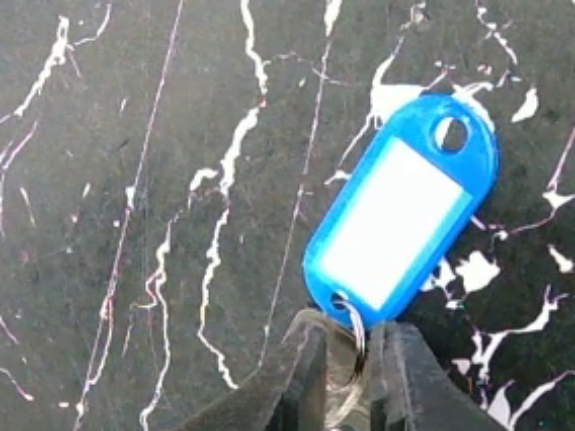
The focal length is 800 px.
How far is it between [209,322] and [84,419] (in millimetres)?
51

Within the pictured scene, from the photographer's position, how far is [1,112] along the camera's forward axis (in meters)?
0.195

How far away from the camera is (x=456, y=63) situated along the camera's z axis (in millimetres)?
135

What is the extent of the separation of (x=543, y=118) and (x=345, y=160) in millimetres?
38

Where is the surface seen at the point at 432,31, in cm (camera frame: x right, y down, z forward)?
(2.5, -3.2, 13.6)

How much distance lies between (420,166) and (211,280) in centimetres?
5.7

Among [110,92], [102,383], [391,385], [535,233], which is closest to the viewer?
[391,385]

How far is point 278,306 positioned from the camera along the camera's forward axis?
0.539 ft

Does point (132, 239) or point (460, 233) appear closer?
point (460, 233)

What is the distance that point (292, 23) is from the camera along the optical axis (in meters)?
0.150

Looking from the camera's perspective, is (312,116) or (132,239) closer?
(312,116)

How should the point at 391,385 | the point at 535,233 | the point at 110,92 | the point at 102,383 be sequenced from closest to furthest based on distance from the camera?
the point at 391,385, the point at 535,233, the point at 110,92, the point at 102,383

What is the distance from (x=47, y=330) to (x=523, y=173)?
0.126 meters

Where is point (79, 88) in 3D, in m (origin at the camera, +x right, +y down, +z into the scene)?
(-0.044, -0.027, 0.180)

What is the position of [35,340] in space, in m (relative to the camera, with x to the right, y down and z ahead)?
(-0.062, 0.031, 0.205)

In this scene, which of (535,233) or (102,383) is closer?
(535,233)

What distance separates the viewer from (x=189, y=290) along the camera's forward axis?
176 mm

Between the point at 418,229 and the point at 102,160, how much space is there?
0.078 m

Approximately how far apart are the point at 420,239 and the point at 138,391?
8.6 centimetres

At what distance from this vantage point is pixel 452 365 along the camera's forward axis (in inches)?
5.74

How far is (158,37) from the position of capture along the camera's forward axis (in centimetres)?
16.6

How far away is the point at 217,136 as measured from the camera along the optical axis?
0.164m

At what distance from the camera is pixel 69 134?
0.185m
